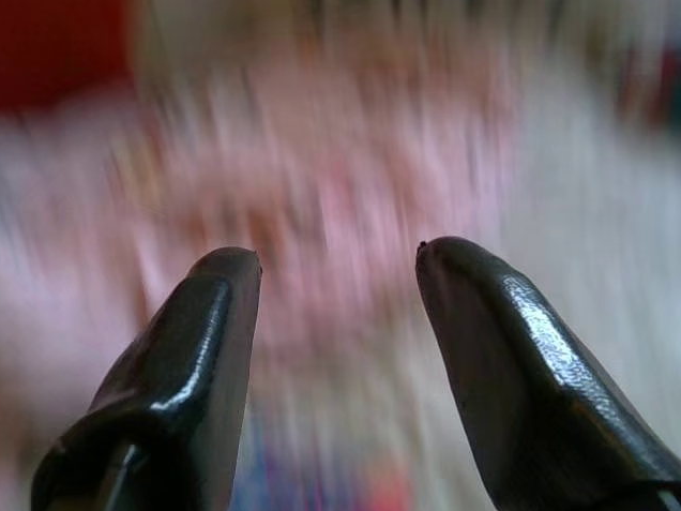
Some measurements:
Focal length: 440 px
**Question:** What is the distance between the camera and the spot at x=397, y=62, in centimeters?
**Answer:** Roughly 93.4 cm from the viewpoint.

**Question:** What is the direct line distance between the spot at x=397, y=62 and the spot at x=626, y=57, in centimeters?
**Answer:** It comes to 49.5 cm.

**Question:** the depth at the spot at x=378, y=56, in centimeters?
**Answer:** Looks like 94.0 cm.

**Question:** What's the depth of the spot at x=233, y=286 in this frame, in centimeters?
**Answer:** Maybe 7.4 cm.

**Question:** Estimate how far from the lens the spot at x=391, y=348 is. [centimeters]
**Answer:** 45.1 cm from the camera.

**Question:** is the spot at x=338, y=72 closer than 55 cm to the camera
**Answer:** No.

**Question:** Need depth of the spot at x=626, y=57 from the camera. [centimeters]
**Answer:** Estimated at 92.7 cm.

